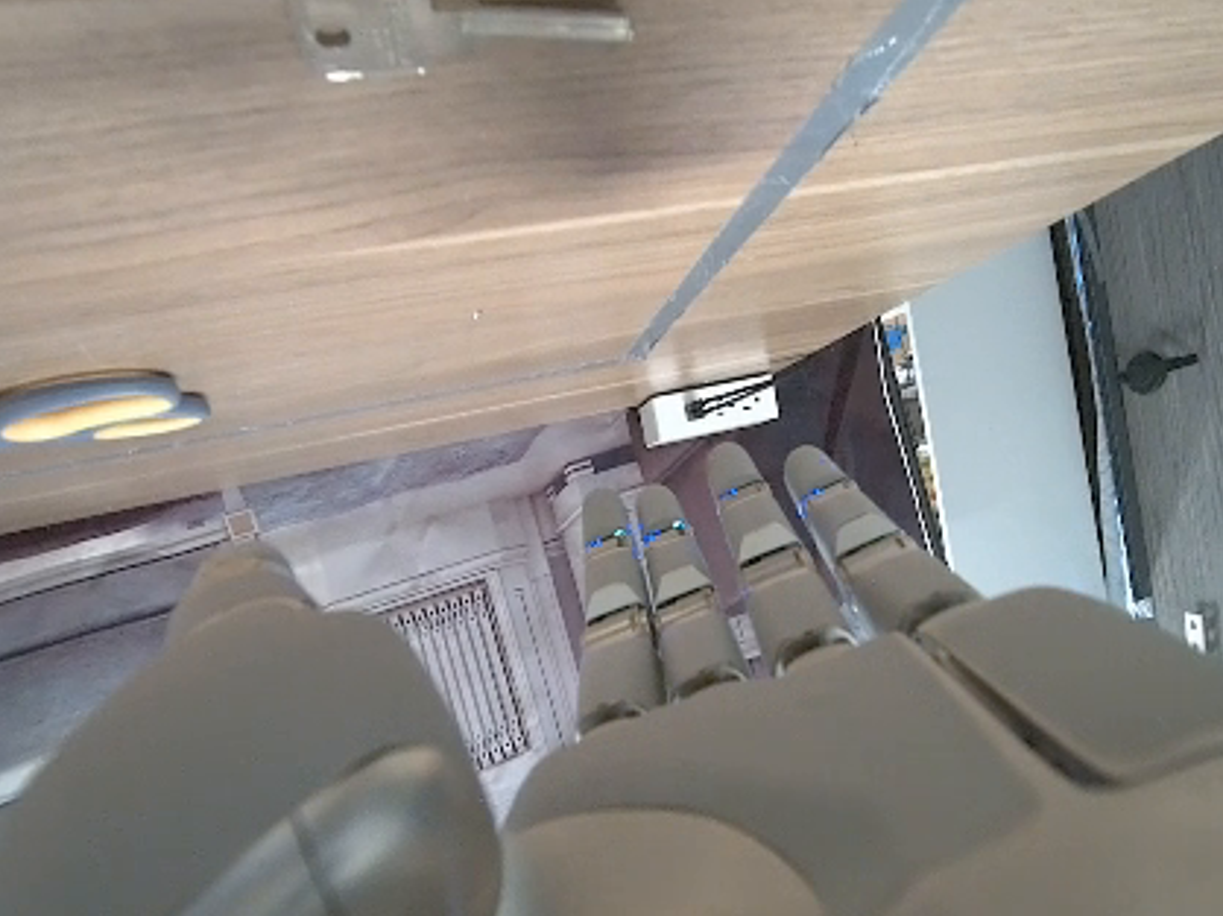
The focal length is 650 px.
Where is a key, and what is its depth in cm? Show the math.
Location: (446, 19)
Edges: (292, 28), (629, 37)
Span in pixels = √((629 − 292)² + (37 − 28)²) = 337 px
Real span ≈ 6.9 cm
Distance from the camera = focal length × real span / span in pixels = 650 × 6.9 / 337 = 13.3 cm
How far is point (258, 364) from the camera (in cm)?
31.8
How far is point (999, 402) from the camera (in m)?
1.663
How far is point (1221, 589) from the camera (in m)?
1.597
